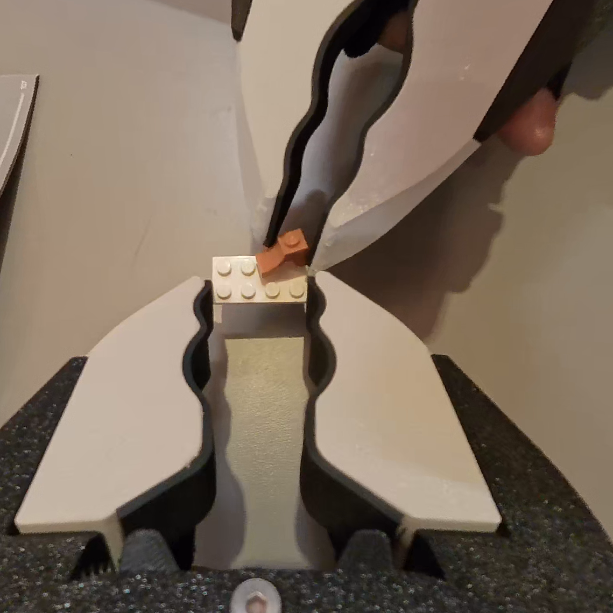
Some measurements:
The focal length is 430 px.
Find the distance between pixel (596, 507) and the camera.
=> Estimated at 15.3 centimeters.
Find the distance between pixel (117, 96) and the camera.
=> Estimated at 19.7 centimeters.
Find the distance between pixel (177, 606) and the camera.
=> Estimated at 4.8 centimeters.
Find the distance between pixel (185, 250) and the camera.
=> Estimated at 17.4 centimeters.
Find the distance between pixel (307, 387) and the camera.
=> Estimated at 15.9 centimeters.
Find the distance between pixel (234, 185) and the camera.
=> Estimated at 18.6 centimeters.
